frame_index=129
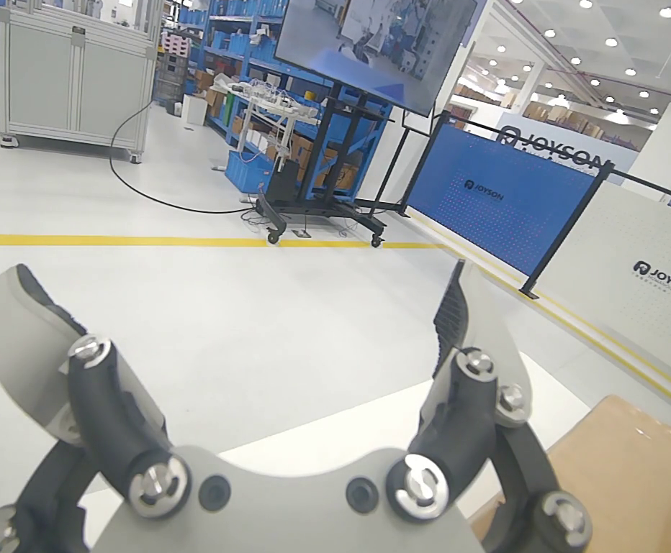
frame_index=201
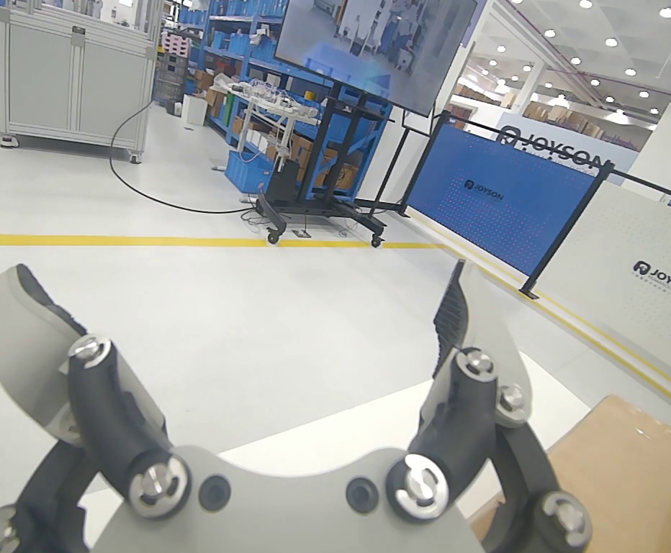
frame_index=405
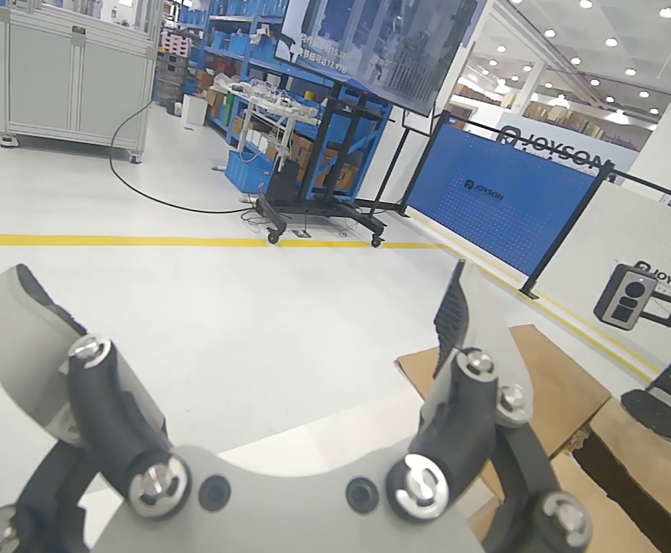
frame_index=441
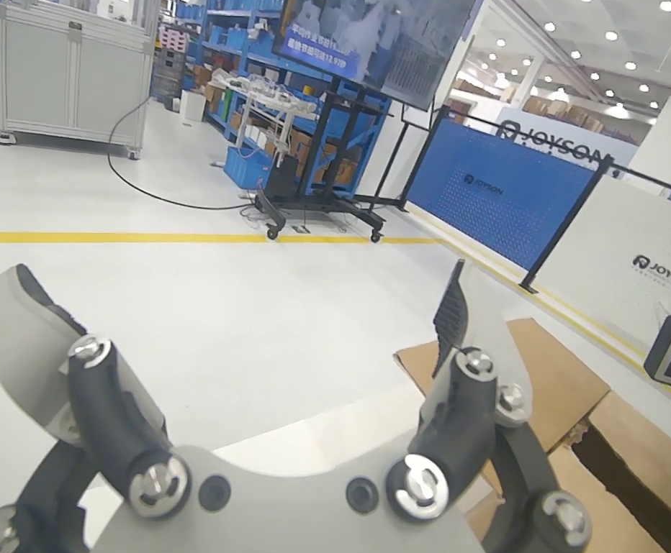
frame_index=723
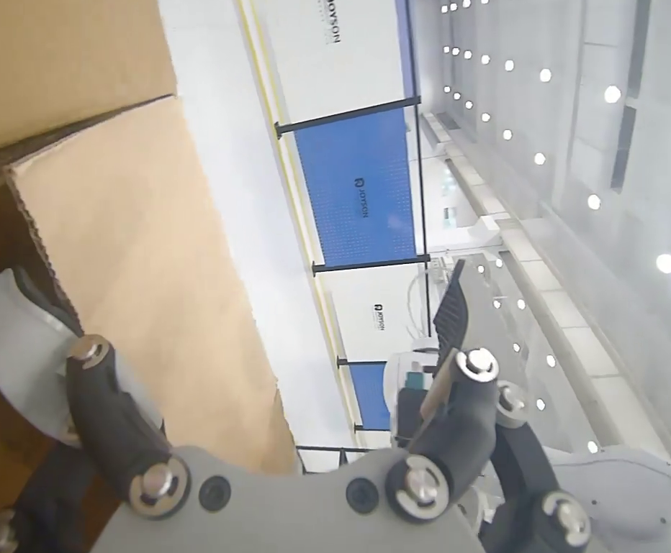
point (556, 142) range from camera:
19.0 ft
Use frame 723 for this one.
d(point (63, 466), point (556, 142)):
23.4 ft
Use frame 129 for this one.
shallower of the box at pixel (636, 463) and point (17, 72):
the box at pixel (636, 463)
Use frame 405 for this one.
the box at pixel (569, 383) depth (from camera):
1.4 ft
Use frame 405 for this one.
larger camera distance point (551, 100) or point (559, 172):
point (551, 100)
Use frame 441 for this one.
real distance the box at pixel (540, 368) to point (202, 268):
5.1 ft
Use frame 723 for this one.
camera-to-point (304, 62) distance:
7.8 ft
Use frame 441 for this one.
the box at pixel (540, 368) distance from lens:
1.3 ft
